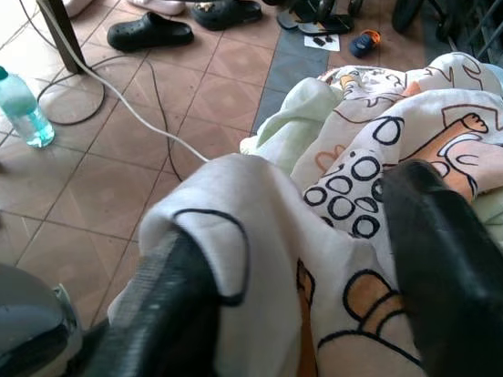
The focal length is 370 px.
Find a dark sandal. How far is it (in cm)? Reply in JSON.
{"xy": [152, 31], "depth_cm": 115.4}
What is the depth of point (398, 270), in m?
0.078
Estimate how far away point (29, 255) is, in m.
0.803
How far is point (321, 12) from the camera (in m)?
1.343
